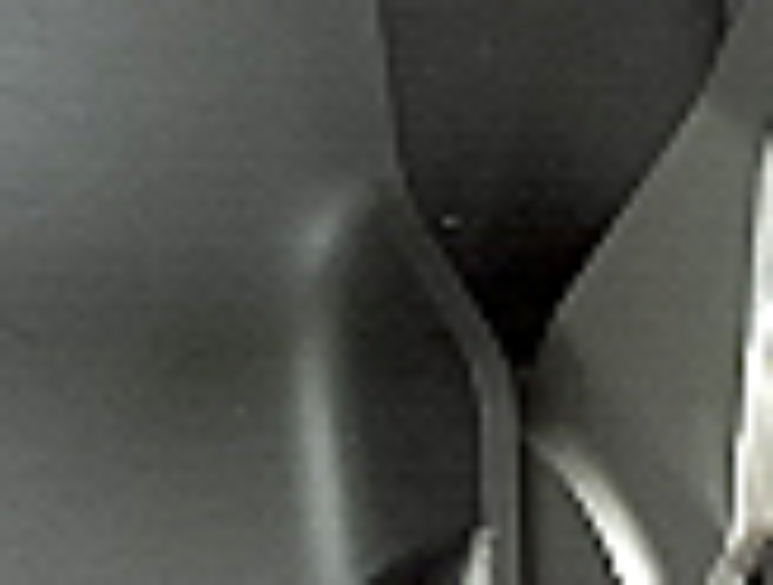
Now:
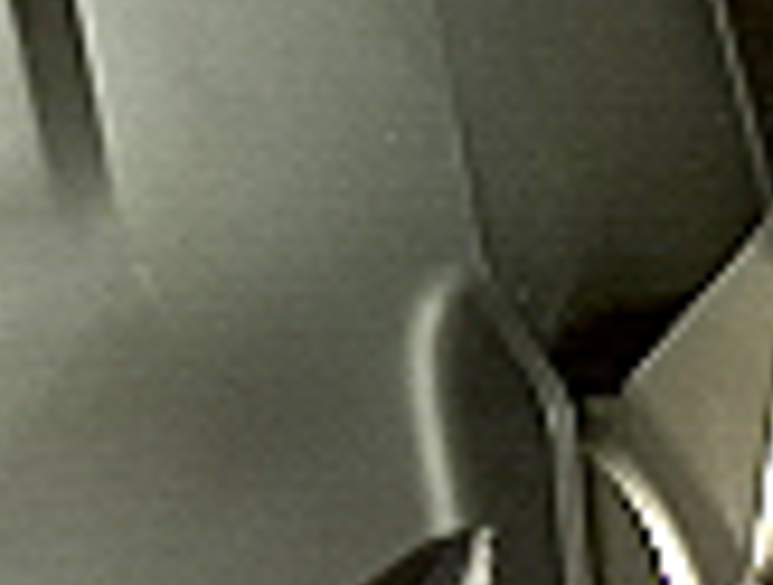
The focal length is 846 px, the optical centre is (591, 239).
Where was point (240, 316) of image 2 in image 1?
[29, 227]
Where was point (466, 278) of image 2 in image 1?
[371, 189]
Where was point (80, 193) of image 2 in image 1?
out of view
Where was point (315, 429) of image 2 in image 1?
[145, 394]
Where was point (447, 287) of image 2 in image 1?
[344, 203]
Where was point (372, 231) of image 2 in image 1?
[240, 119]
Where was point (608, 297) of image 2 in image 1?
[556, 232]
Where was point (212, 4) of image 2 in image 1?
out of view
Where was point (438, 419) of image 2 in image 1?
[326, 385]
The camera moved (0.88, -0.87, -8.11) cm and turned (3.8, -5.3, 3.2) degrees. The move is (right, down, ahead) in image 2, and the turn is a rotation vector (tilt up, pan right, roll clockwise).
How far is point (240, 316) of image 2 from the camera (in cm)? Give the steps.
Same point in image 1: (29, 227)
Lens distortion: small
With the camera's turn undone = (29, 227) rotated by (-3.8, 5.3, -3.2) degrees = (136, 310)
Shift in x = 136 - 240 = -104 px
Pixels from centre = 136 - 591 = -455 px
Depth = (focal length * move right - pixels from centre * move ahead) / shift = (846 * 0.88 - (-455) * (-8.11)) / (-104) = (744.48 - 3690.05) / (-104) = -2945.57 / (-104) = 28.3 cm
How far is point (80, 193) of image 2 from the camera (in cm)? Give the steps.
Same point in image 1: out of view, so can't triangulate
Estimated depth ≈ 25.6 cm
